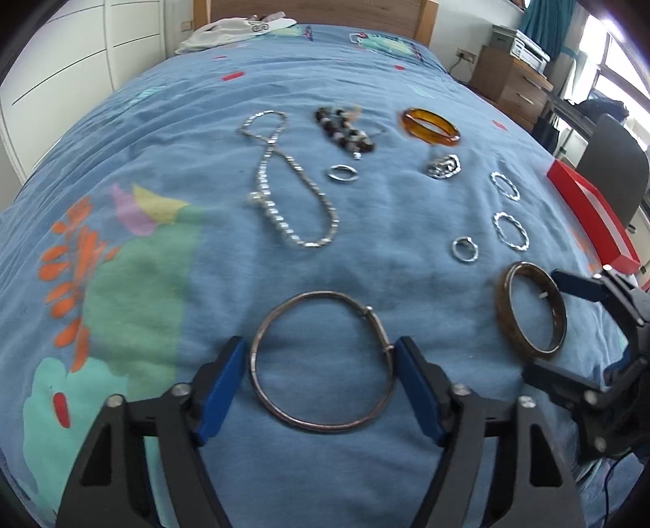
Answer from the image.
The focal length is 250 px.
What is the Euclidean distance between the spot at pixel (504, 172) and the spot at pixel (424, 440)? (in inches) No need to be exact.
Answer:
11 inches
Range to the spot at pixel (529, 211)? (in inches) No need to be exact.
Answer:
7 inches
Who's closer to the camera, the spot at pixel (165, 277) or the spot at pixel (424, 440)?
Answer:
The spot at pixel (424, 440)
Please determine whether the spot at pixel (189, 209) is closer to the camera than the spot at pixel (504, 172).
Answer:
Yes
